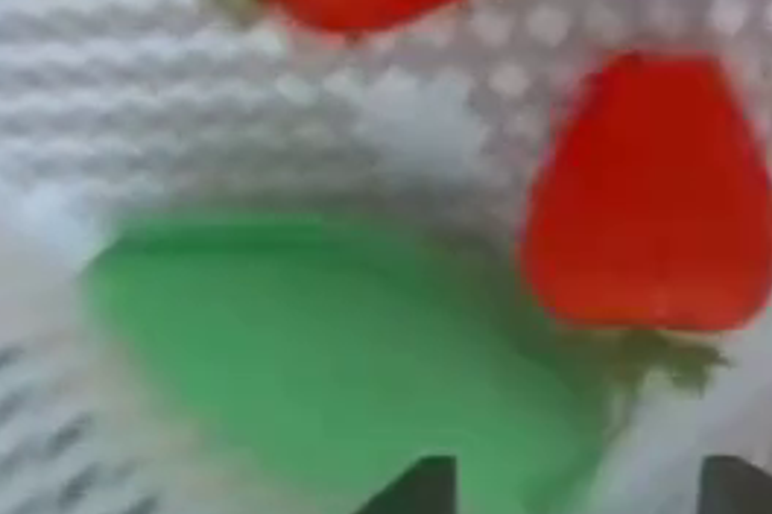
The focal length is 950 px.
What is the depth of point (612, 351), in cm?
16.8
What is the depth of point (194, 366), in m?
0.156
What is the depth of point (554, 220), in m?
0.142
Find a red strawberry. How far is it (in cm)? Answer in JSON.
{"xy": [656, 220], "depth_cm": 13.6}
